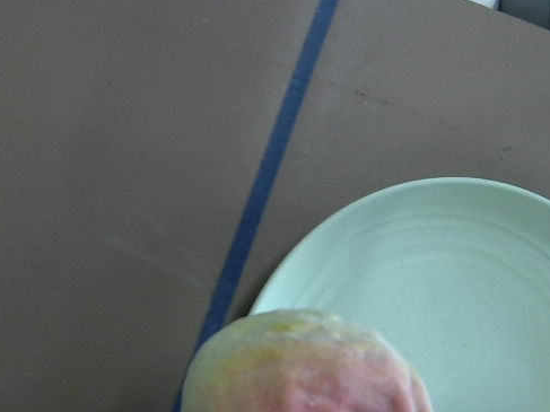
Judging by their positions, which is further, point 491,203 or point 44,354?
point 491,203

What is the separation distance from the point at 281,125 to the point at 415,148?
0.248 feet

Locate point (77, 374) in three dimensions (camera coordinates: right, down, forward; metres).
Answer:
(-0.095, 0.081, 0.253)

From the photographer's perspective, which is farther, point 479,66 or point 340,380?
point 479,66

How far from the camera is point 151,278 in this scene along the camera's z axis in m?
0.262

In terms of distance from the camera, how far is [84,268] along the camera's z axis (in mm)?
257

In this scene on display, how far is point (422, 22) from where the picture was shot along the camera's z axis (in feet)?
0.985

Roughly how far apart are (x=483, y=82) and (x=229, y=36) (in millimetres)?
148

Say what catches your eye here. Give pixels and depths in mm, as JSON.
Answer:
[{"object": "plate", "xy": [485, 289], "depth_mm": 281}]

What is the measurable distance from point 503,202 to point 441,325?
71mm

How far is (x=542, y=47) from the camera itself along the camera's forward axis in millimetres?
311

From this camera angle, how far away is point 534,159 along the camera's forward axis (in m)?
0.303

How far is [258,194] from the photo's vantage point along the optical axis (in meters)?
0.274

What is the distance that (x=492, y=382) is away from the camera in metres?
0.277

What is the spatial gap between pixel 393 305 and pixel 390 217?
0.046 metres

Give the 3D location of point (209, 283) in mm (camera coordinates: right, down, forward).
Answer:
(-33, 40, 266)

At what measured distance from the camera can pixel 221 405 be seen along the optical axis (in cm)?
16.2

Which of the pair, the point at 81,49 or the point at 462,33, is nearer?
the point at 81,49
